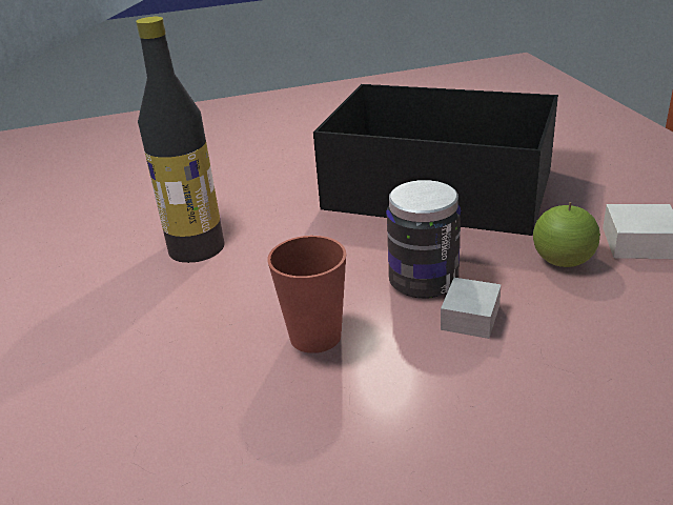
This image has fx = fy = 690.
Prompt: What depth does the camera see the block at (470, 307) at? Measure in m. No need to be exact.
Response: 0.74 m

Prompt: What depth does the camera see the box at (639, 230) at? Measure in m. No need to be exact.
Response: 0.83 m

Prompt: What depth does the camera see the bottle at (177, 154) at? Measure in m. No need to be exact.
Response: 0.83 m

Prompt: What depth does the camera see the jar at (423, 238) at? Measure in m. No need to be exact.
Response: 0.75 m

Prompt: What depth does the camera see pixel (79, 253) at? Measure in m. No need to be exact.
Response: 0.95 m

